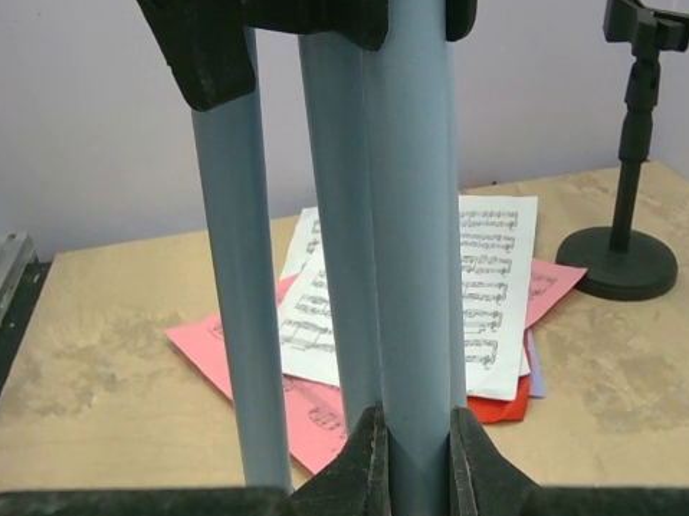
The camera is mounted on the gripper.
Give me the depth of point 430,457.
I'd estimate 11.7 cm.
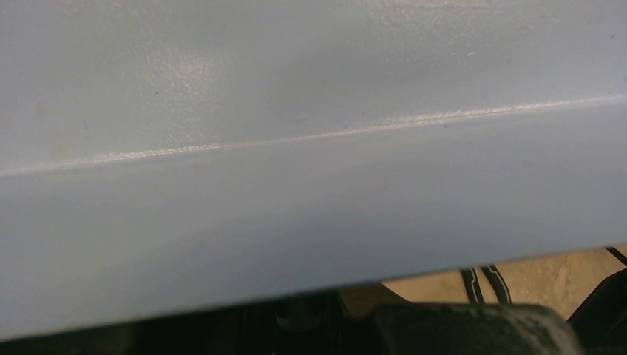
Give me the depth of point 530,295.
I'd estimate 45.2 cm.
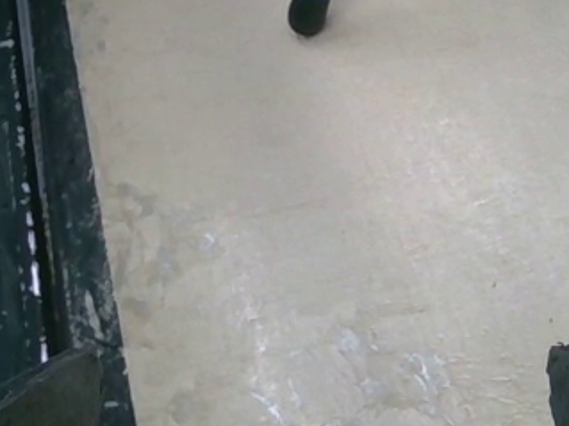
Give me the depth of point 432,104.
I'd estimate 35.6 cm.
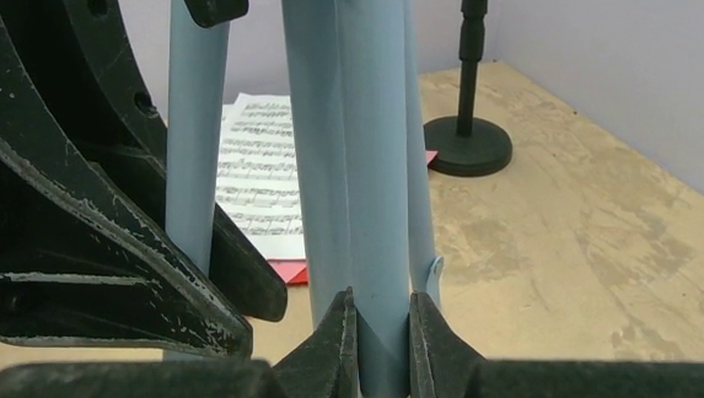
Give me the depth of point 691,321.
I'd estimate 39.0 cm.
